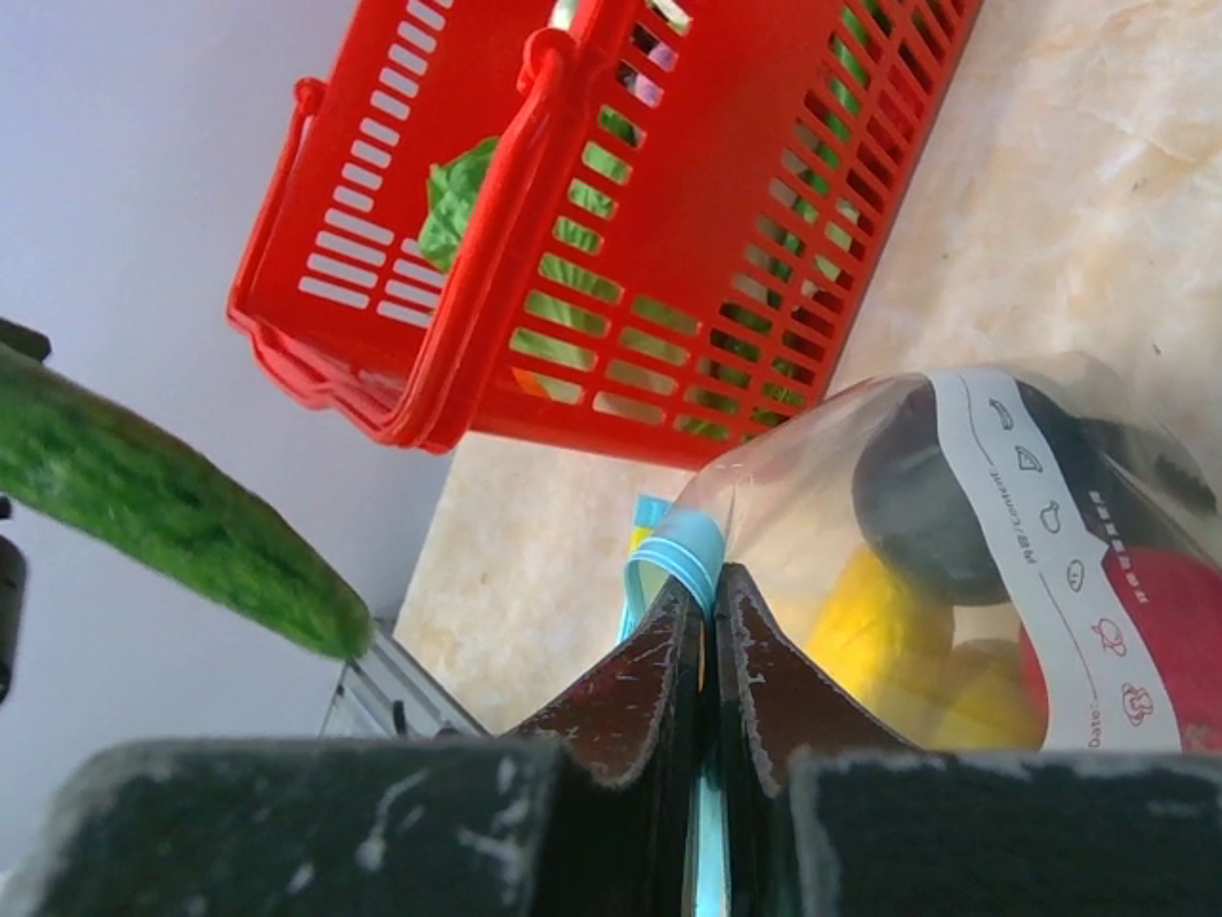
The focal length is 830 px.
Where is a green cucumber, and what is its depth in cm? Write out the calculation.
Position in the image: (29, 434)
Endpoints: (115, 547), (170, 436)
Span in pixels = sqrt((170 - 115)^2 + (547 - 436)^2) = 124 px
Physical span ≈ 2.9 cm
Depth = focal length * physical span / span in pixels = 830 * 2.9 / 124 = 19.4 cm
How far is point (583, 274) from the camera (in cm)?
35.1
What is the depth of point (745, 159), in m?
0.38
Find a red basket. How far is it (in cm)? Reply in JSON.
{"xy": [778, 94], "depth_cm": 38.2}
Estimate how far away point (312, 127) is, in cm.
51.5
